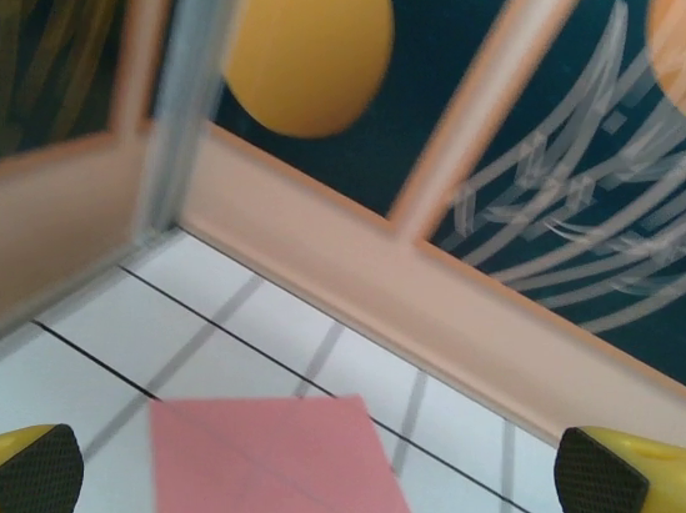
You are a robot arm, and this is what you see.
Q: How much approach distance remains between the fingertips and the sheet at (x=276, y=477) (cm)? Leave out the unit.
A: 18.8
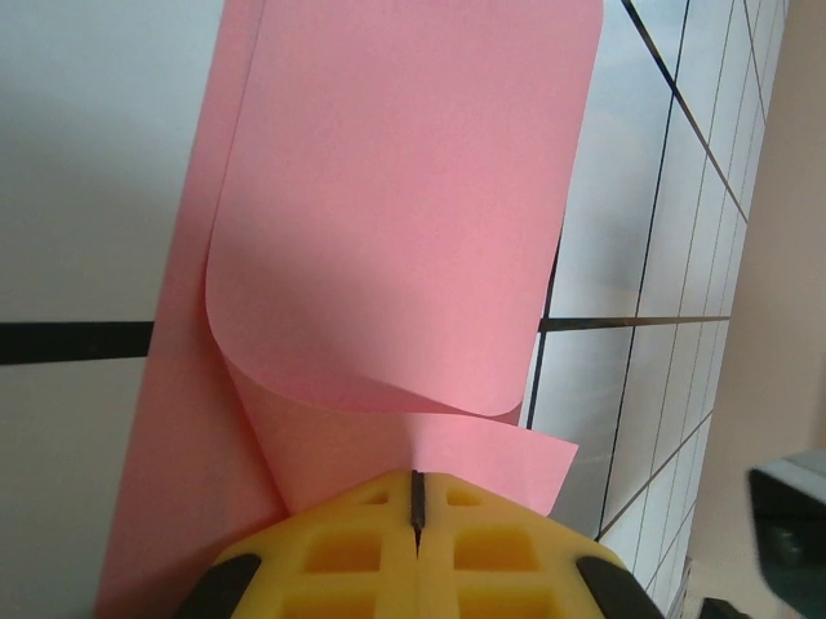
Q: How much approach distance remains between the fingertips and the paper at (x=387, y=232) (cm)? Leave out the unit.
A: 1.3
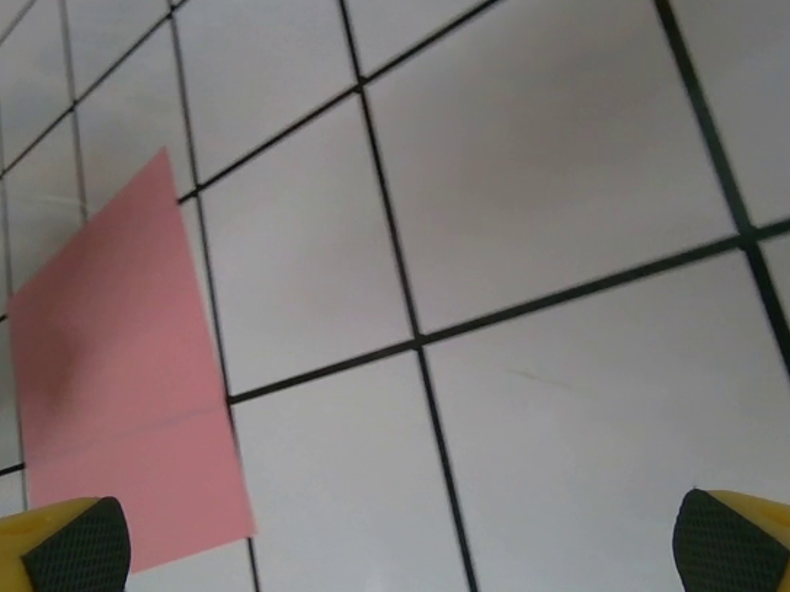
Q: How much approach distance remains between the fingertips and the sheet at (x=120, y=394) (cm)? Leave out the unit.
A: 17.8
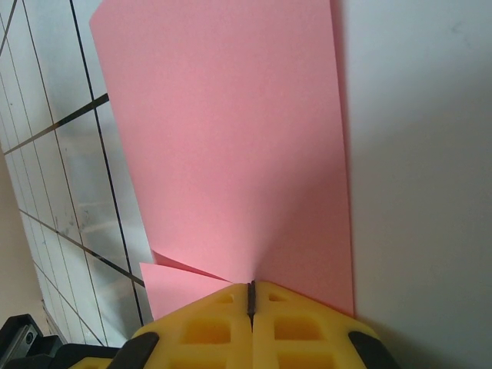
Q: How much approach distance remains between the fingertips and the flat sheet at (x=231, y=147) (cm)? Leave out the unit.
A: 1.7
